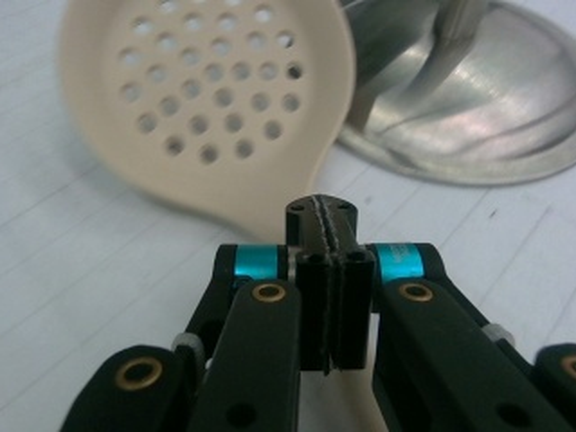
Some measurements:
Check whether pixel [366, 281] lies at a greater depth than pixel [479, 283].
Nope

quick q: pixel [4, 134] farther from cam than pixel [90, 317]?
Yep

What's the range from the camera to pixel [213, 119]?
136 mm

Between pixel [366, 281] and pixel [213, 119], how far is it?
87 mm

Estimate how far pixel [130, 54] lies from pixel [4, 134] in the physical scene.
74 mm

Pixel [164, 146] is how far from the camera?
134 mm

